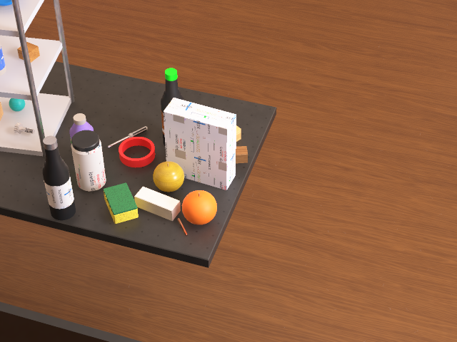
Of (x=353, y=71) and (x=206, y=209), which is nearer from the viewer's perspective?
(x=206, y=209)

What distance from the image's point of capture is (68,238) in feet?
10.201

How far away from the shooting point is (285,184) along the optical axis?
331.5 cm

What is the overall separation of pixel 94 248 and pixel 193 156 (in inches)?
44.32

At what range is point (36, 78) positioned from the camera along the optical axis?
209.9 centimetres

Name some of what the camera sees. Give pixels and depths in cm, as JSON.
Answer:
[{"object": "ball", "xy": [16, 104], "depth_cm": 226.6}, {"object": "block", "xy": [157, 203], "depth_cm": 202.1}]

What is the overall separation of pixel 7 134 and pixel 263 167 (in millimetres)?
1366

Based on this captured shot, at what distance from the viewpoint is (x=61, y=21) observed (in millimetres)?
2167

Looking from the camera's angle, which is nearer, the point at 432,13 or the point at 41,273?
the point at 41,273

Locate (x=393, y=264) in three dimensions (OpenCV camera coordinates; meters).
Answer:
(0.586, 0.335, 3.027)

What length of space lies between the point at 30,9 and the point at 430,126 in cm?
206.6

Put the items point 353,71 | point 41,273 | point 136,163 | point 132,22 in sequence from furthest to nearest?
point 132,22, point 353,71, point 41,273, point 136,163

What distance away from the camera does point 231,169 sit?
2.095 metres

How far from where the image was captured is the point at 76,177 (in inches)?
82.11

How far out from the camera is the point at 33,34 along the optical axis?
403.6 cm

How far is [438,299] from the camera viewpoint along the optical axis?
291.6cm

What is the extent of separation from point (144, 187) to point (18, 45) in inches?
20.37

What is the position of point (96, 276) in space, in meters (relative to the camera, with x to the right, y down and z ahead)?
(-0.462, 0.372, 2.980)
